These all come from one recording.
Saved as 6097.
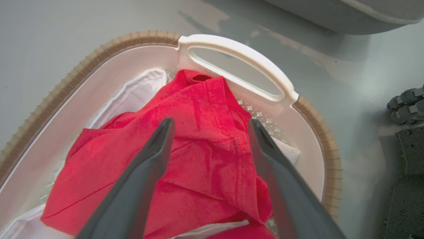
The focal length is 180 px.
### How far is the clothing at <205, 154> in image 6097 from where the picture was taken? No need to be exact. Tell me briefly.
Estimated at 6 inches.

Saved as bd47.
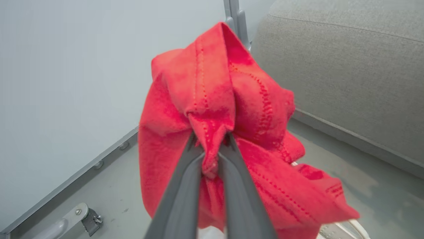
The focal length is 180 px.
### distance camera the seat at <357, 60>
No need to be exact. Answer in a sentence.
The seat at <357, 60> sits about 12 inches away.

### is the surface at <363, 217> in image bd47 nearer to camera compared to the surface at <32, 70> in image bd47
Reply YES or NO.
NO

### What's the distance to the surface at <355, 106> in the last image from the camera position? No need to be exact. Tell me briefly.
About 14 inches from the camera.

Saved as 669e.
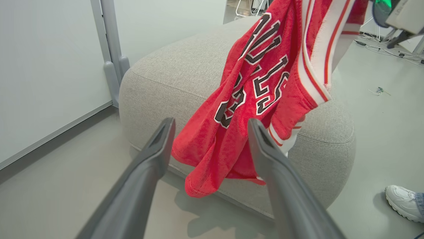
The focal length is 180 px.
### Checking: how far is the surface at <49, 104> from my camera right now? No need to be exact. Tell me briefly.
About 20 inches from the camera.

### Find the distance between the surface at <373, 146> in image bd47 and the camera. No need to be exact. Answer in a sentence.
It's 16 inches away.

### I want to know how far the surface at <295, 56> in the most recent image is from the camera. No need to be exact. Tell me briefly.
9 inches.

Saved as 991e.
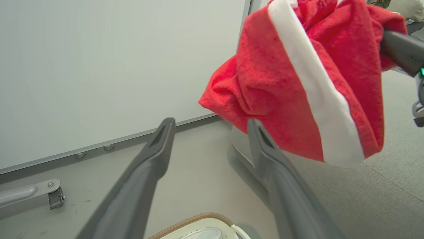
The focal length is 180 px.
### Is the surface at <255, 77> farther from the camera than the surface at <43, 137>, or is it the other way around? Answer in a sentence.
The surface at <43, 137> is the farther one.

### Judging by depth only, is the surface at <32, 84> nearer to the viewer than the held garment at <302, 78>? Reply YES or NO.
NO

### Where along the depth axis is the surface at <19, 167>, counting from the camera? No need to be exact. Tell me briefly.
Around 21 inches.

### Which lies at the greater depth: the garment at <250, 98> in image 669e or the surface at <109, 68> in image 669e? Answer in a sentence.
That would be the surface at <109, 68> in image 669e.

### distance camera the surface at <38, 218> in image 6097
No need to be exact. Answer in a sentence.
Its depth is about 6 inches.

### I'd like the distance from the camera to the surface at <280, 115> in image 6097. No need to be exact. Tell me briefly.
Estimated at 7 inches.

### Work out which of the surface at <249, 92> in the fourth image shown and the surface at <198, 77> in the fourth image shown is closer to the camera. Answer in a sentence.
The nearer one is the surface at <249, 92> in the fourth image shown.

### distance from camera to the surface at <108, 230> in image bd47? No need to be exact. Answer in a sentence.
It's 19 inches away.

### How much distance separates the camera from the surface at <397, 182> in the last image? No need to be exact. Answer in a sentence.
It's about 14 inches away.

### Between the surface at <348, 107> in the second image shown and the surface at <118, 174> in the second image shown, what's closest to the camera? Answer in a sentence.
The surface at <348, 107> in the second image shown is nearer.

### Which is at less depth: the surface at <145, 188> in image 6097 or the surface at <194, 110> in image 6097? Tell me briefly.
The surface at <145, 188> in image 6097.

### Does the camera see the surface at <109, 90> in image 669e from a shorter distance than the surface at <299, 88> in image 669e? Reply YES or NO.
NO

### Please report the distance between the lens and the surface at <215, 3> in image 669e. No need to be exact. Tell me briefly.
Roughly 47 inches from the viewpoint.

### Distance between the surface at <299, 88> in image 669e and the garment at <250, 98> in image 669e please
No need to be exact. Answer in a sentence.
It's about 3 inches.

